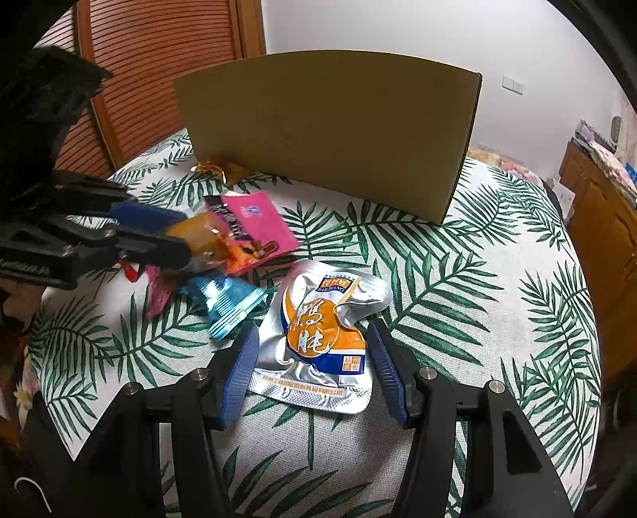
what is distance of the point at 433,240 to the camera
17.1 centimetres.
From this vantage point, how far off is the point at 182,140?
37.1 centimetres.
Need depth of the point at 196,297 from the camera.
13.7 centimetres.
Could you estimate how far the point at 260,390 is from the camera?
10.8 centimetres.
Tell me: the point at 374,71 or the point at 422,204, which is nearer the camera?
The point at 374,71.
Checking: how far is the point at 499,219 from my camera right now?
18.6 centimetres.
